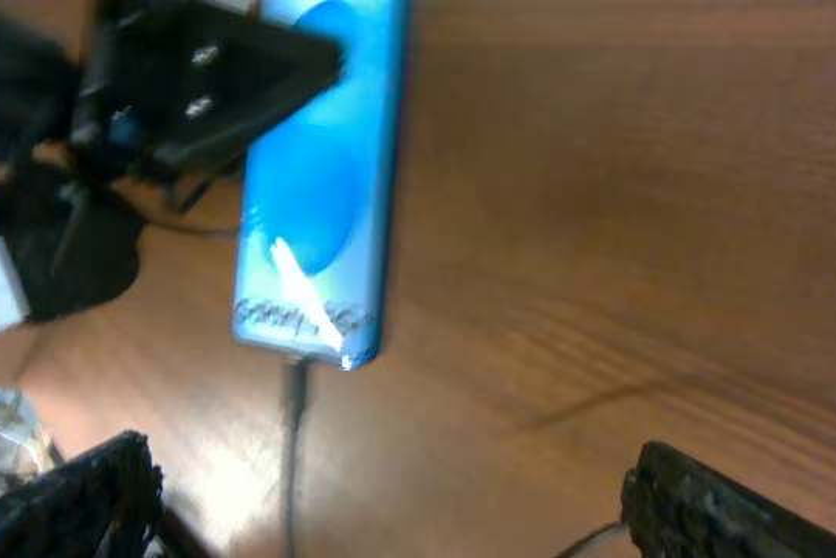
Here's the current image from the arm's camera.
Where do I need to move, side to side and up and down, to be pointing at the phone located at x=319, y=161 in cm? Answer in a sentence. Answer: Adjust 2.8 centimetres left and 3.4 centimetres up.
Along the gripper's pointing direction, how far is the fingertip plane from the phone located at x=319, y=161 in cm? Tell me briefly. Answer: Approximately 10.9 centimetres.
